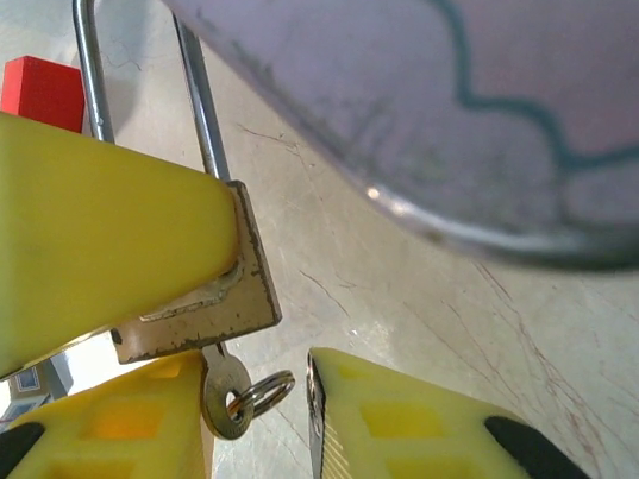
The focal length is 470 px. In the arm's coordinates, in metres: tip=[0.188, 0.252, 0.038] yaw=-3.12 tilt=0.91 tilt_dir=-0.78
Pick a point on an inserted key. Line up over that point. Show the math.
Inserted key: pixel (224, 402)
Spot straight below the gripper: (263, 371)
Offset right in the image ≈ 0.003 m
Offset up in the image ≈ -0.002 m
Image right, in the arm's axes = (cos(yaw), sin(yaw)) = (cos(-3.12), sin(-3.12)) = (-1.000, -0.022)
Image up, in the arm's axes = (-sin(yaw), cos(yaw)) = (0.022, -1.000)
Move = offset right × image right + offset up × image up = 0.003 × (-1.000, -0.022) + (-0.002) × (0.022, -1.000) = (-0.003, 0.002) m
New position = tip + move = (0.188, 0.252) + (-0.003, 0.002) = (0.185, 0.254) m
Distance to move = √((-0.003)² + 0.002²) = 0.004 m
Already lined up (within 0.02 m)? 0.004 < 0.02, so yes
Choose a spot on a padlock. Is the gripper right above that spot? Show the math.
Padlock: pixel (226, 307)
Spot straight below the gripper: (263, 371)
Offset right in the image ≈ 0.006 m (measured in the arm's xy plane; from this camera angle, the point appears left of the landing spot)
Offset up in the image ≈ 0.014 m
Image right, in the arm's axes = (cos(yaw), sin(yaw)) = (cos(-3.12), sin(-3.12)) = (-1.000, -0.022)
Image up, in the arm's axes = (-sin(yaw), cos(yaw)) = (0.022, -1.000)
Move = offset right × image right + offset up × image up = 0.006 × (-1.000, -0.022) + 0.014 × (0.022, -1.000) = (-0.006, -0.014) m
New position = tip + move = (0.188, 0.252) + (-0.006, -0.014) = (0.182, 0.238) m
Distance to move = √((-0.006)² + (-0.014)²) = 0.015 m
Lined up (within 0.02 m)? 0.015 < 0.02, so yes
